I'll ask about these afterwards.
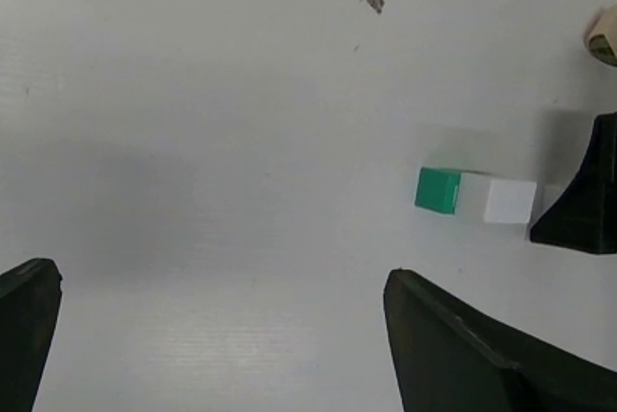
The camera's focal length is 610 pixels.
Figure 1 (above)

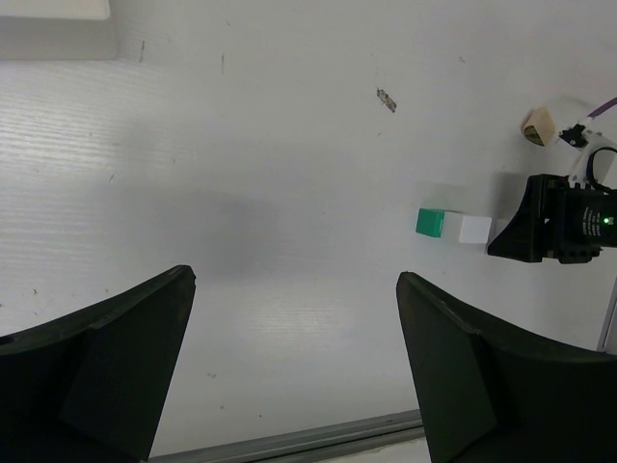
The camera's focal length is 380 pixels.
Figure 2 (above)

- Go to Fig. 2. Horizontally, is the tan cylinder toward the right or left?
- Right
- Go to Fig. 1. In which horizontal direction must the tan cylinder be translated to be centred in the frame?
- Left
